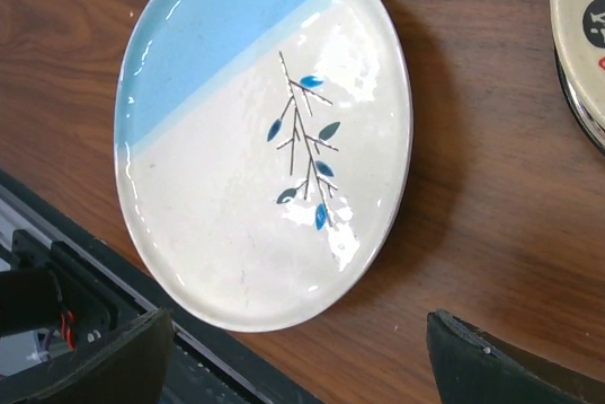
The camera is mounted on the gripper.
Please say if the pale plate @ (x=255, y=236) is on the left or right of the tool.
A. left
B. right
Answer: A
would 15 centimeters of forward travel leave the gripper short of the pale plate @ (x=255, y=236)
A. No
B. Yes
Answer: A
